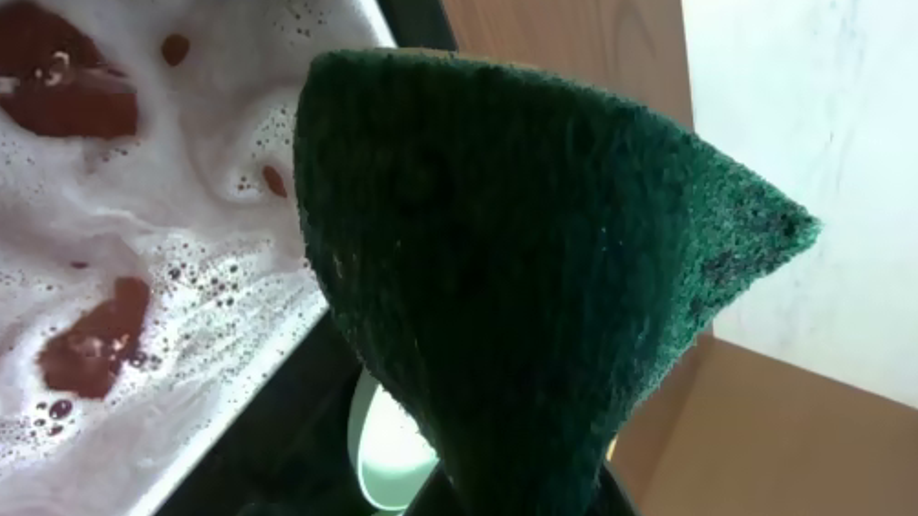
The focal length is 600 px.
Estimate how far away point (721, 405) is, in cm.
103.8
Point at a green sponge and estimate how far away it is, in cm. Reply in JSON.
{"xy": [540, 235], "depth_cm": 6.7}
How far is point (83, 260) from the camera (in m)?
0.179
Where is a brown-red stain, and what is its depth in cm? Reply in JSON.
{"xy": [68, 99], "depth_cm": 16.5}
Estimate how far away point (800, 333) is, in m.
0.952
